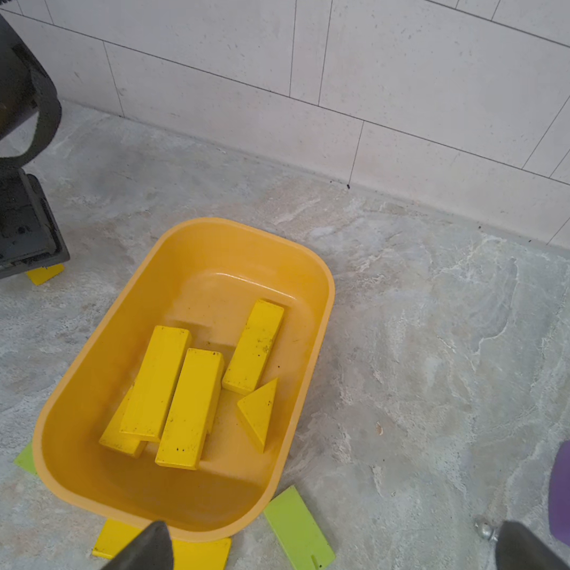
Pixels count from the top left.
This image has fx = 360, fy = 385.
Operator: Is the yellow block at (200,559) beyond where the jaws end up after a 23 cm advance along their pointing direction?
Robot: no
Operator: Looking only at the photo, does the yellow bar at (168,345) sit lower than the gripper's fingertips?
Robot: No.
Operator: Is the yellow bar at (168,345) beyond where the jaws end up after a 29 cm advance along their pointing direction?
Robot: no
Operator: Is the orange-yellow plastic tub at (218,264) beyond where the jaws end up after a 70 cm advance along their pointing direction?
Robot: no
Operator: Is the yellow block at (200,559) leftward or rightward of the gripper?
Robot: From the hand's current position, the yellow block at (200,559) is to the left.
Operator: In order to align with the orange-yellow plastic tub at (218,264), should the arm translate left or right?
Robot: To reach the orange-yellow plastic tub at (218,264), the hand has to go left.
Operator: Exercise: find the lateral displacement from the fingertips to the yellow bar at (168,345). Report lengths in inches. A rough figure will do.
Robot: The off-center distance of the yellow bar at (168,345) from the gripper centerline is 6 in left.
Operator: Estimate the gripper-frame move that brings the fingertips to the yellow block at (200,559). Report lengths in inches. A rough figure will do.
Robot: The hand-frame displacement from the fingertips to the yellow block at (200,559) is 4 in left, 6 in down and 4 in forward.
